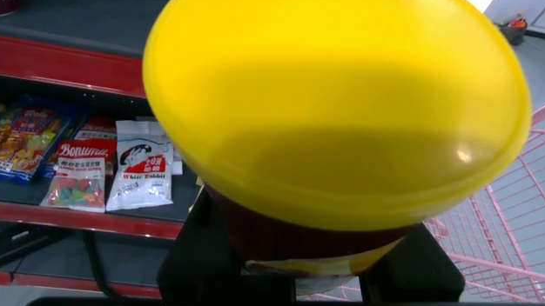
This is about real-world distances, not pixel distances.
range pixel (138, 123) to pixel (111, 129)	3.0 inches
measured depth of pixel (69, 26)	12.0 inches
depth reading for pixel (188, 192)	26.0 inches
